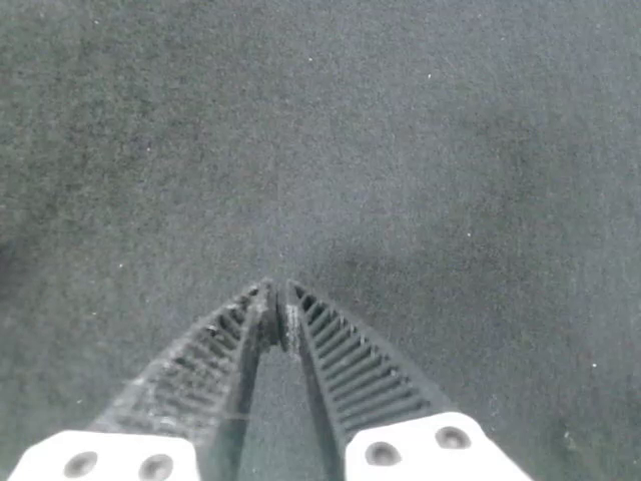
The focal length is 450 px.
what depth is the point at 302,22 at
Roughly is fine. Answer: 19 centimetres.
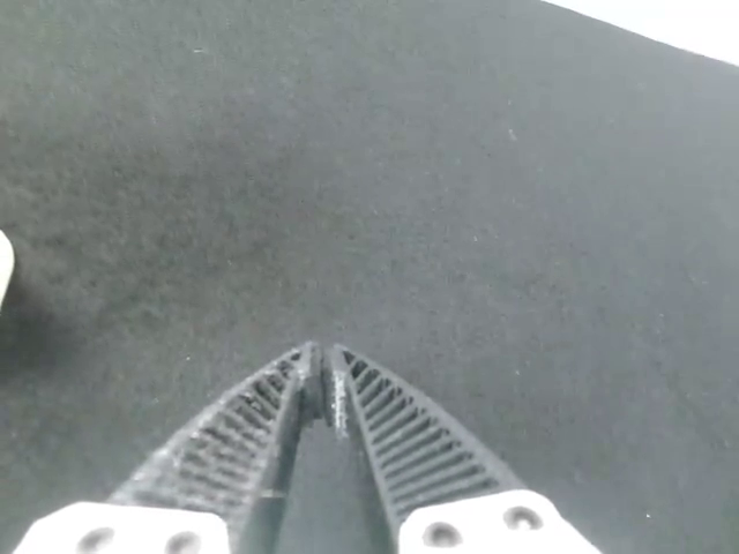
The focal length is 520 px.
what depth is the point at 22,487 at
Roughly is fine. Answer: 14 centimetres.
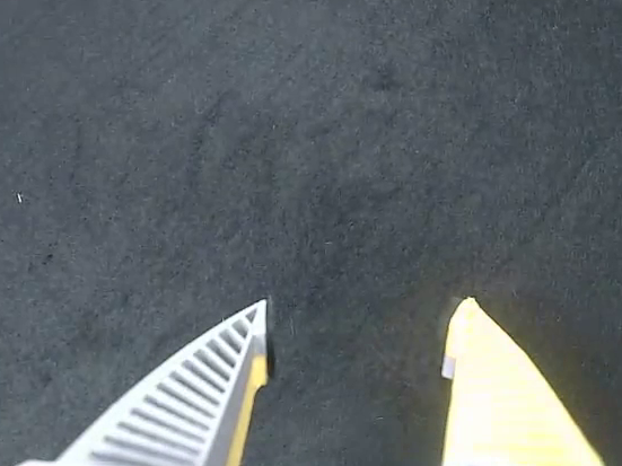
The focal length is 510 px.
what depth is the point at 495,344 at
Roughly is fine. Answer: 11 centimetres.
